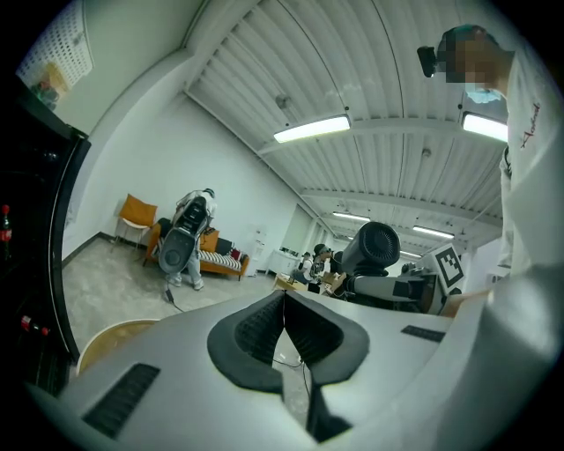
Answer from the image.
- Quick one: the hair dryer at <370, 251> or the point at <256, 147>, which is farther out from the camera?
- the point at <256, 147>
- The point at <251, 274> is how far from the camera in feet? Round it. Write numbers in words.
- ten feet
- What is the true 3D distance from the hair dryer at <370, 251> to the point at <194, 129> in feet? Round it. Write numbers in words.
- ten feet
- Which of these is closer to the viewer: the point at <194, 129> or the point at <281, 100>?
- the point at <281, 100>
- Give the depth of the point at <209, 238> relative to the camera. (in feet) Round it. Write numbers in words.
- seven feet
